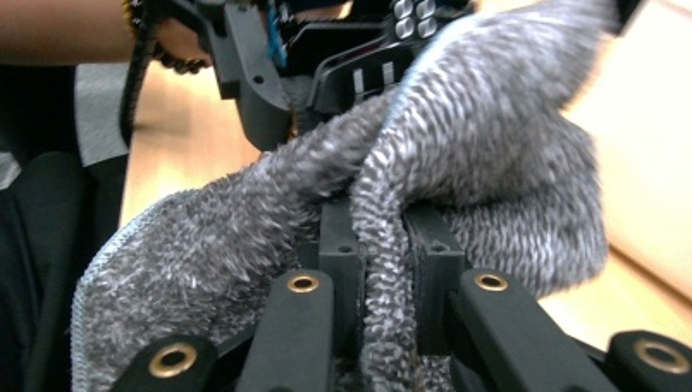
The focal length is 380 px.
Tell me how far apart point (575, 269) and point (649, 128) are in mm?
173

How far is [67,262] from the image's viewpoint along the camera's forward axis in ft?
0.841

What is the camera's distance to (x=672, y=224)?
0.226 metres

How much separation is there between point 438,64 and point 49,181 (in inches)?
13.19

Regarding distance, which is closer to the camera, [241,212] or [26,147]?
[241,212]

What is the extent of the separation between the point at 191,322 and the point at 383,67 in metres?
0.107

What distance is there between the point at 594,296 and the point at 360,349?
0.753 feet

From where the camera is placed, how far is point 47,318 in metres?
0.230

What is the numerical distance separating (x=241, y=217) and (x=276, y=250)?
1.2 cm

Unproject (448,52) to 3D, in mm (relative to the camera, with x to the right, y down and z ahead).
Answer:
(23, -32, 84)

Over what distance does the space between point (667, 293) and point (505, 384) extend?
272 mm

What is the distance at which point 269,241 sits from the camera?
0.093 m

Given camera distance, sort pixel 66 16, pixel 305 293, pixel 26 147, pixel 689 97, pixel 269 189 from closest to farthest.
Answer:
pixel 305 293 < pixel 269 189 < pixel 689 97 < pixel 66 16 < pixel 26 147

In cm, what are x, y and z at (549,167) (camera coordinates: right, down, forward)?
(5.0, -0.7, 9.1)

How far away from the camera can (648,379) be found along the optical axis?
0.051 meters

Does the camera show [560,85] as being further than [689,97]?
No

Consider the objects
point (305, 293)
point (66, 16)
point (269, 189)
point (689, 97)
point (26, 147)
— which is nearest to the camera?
point (305, 293)

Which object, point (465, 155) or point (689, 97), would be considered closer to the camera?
point (465, 155)

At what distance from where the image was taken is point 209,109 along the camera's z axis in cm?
33.1

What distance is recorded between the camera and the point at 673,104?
20.2cm

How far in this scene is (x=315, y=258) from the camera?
0.084 meters

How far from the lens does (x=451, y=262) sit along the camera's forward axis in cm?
7.3

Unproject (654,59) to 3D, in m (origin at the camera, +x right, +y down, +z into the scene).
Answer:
(0.169, -0.075, 0.204)
